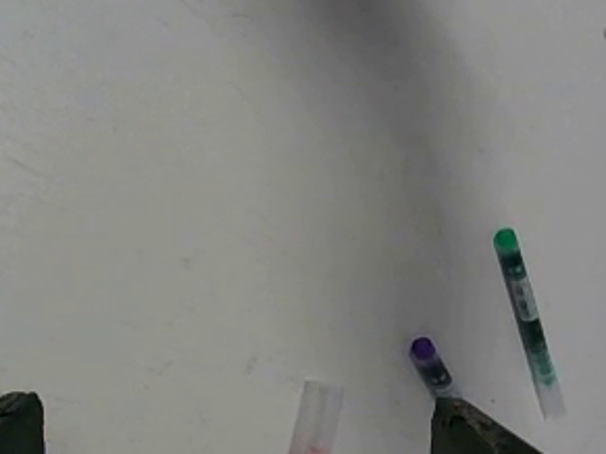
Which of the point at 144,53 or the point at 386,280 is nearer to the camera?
the point at 144,53

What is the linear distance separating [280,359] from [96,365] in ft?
0.27

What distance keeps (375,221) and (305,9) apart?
0.09 metres

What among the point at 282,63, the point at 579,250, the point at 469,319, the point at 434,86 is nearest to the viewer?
the point at 282,63

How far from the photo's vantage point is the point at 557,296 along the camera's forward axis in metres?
0.50

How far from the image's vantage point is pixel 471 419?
12.8 cm

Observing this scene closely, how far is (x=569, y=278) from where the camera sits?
0.52 m

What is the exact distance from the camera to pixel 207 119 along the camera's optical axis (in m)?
0.26

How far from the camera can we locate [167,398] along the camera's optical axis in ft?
0.83

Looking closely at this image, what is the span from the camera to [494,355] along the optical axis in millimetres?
437

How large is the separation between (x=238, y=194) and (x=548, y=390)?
0.29 meters

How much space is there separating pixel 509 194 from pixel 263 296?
0.20m

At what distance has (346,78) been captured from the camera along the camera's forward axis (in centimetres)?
32.2

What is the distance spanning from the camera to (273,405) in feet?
0.96

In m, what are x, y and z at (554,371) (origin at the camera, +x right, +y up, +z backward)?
(0.151, -0.087, -0.491)

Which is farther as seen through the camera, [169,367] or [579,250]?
[579,250]

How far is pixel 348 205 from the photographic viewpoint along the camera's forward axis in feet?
1.07

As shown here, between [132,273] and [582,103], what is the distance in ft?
1.19

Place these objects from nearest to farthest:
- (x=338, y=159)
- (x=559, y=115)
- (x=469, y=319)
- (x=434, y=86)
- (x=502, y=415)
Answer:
(x=338, y=159) < (x=434, y=86) < (x=469, y=319) < (x=502, y=415) < (x=559, y=115)

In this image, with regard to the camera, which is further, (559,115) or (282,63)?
(559,115)

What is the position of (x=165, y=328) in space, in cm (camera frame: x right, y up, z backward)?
(-4.3, -3.2, -25.1)

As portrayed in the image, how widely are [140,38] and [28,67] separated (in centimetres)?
4.0

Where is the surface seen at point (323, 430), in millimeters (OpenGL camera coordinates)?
(8, -80, -317)
